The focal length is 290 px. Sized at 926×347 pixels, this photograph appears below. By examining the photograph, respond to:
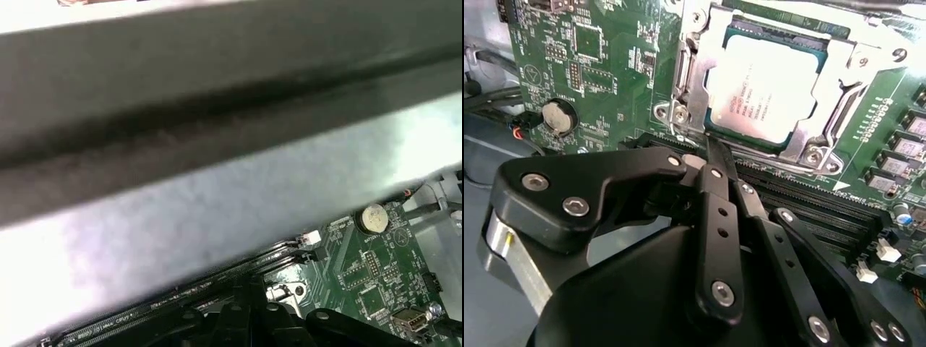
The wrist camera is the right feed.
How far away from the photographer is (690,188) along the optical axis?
11.1 cm

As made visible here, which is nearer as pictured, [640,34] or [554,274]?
[554,274]

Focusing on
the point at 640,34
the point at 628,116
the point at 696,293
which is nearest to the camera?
the point at 696,293

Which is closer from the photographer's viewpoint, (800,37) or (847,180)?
(800,37)

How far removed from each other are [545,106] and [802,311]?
0.569ft

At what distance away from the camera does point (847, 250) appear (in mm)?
166

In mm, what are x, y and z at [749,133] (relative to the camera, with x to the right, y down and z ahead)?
(28, -19, 140)

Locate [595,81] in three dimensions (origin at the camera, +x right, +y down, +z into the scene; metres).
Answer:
(-0.055, -0.051, 0.160)

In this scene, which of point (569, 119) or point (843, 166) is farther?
point (569, 119)

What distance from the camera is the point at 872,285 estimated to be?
0.559 ft

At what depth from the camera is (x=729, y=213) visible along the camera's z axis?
0.302ft

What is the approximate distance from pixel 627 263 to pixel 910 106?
0.129 m

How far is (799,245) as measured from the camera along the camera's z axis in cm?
10.5

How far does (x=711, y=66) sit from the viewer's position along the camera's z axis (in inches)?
5.08

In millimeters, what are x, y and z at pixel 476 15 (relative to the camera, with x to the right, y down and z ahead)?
(-134, -97, 176)

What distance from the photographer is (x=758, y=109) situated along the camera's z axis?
0.133 meters

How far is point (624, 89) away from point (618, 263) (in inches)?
4.52

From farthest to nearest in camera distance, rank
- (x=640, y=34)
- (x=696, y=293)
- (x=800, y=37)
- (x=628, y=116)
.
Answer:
(x=628, y=116)
(x=640, y=34)
(x=800, y=37)
(x=696, y=293)

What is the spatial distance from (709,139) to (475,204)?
0.472 feet

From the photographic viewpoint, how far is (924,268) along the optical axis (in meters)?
0.153

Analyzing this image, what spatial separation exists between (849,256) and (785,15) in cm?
13.5

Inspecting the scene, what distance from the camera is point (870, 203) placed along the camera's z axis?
0.492ft

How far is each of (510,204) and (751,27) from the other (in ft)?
0.350
